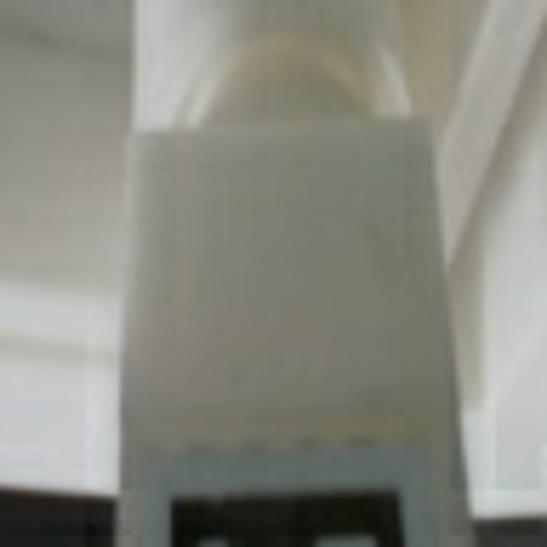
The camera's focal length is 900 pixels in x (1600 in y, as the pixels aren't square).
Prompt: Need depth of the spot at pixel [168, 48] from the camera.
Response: 0.096 m.

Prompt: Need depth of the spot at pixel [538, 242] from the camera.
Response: 0.117 m.

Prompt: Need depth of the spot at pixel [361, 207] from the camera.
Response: 0.077 m.

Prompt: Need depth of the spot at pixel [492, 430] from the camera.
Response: 0.135 m.

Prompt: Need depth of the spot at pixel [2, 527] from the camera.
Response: 0.198 m.

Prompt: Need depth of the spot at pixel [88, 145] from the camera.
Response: 0.123 m.

